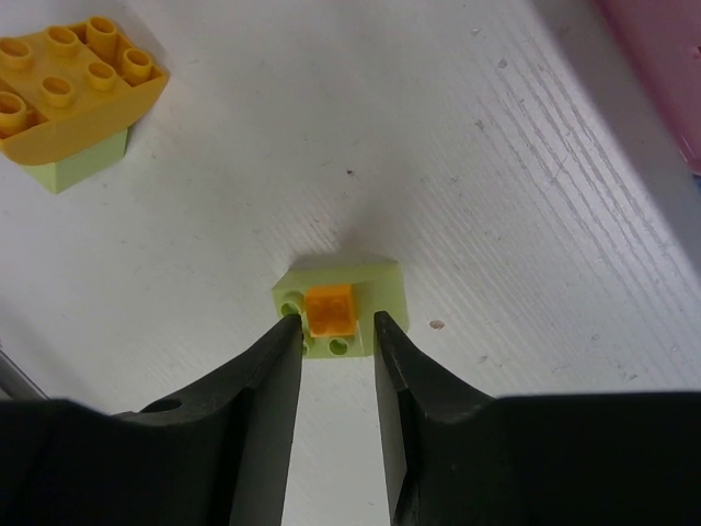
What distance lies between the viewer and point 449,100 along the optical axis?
5.77 inches

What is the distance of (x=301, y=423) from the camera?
21.0 centimetres

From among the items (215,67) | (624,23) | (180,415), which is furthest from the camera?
(215,67)

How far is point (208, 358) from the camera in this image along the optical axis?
0.207 metres

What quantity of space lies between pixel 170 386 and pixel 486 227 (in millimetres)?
171

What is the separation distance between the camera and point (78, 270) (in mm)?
203

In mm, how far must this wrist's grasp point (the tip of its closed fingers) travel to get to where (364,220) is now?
42

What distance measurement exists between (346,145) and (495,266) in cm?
7.2

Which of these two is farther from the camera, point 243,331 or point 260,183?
point 243,331

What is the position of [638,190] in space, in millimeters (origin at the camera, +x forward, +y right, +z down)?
(145, 97, -26)

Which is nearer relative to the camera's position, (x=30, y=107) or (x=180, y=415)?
(x=180, y=415)

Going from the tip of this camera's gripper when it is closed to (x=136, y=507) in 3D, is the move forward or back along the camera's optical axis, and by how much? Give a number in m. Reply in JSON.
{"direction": "back", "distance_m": 0.105}

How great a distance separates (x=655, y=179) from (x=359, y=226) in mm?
103

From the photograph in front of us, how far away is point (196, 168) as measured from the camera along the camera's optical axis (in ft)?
0.568

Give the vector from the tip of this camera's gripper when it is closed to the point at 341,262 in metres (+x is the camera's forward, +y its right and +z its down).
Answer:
(0.027, 0.001, -0.021)

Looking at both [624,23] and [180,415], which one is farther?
[624,23]

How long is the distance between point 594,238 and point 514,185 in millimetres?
35

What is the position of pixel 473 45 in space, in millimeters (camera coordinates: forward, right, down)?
(139, 39, -72)

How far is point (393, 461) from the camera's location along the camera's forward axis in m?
0.081

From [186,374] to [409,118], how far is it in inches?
6.26

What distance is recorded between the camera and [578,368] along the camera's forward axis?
0.173 m

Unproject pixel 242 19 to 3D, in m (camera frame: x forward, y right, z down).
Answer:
(0.150, -0.038, -0.086)

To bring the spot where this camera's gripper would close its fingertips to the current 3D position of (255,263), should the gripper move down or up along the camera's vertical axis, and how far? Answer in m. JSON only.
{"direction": "up", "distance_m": 0.020}

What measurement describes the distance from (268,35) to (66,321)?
0.564ft

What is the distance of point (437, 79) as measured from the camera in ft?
0.475

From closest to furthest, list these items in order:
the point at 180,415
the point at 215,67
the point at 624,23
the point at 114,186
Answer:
1. the point at 180,415
2. the point at 624,23
3. the point at 215,67
4. the point at 114,186

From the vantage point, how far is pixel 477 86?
0.143m
